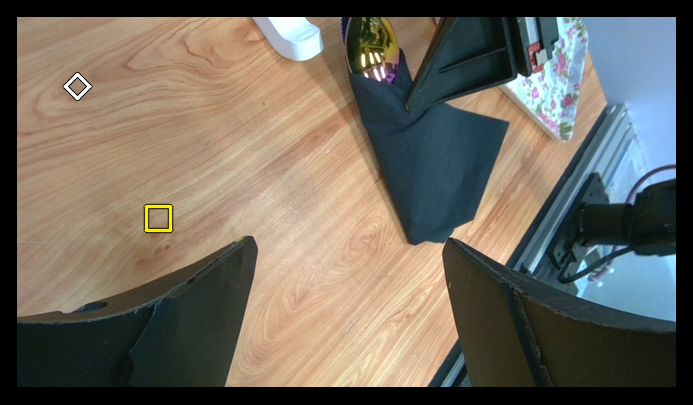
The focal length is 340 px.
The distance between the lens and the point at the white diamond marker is 19.8 cm.
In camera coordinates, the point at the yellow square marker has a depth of 21.9 cm.
